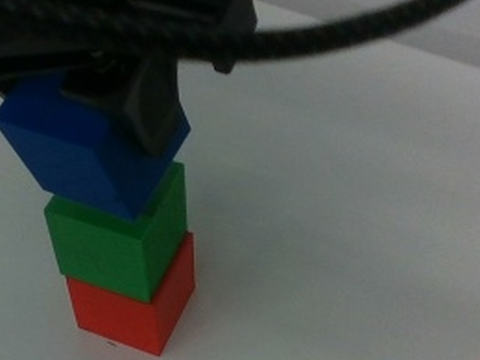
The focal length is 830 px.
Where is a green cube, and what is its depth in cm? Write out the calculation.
Pixel: (115, 253)
Endpoints: (57, 261), (185, 225)
Span in pixels = √((185 − 57)² + (261 − 225)²) = 133 px
Actual span ≈ 6.6 cm
Distance from the camera = focal length × actual span ÷ span in pixels = 830 × 6.6 ÷ 133 = 41.2 cm
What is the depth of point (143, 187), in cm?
34.6
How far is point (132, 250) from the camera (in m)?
0.38
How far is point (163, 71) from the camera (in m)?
0.30
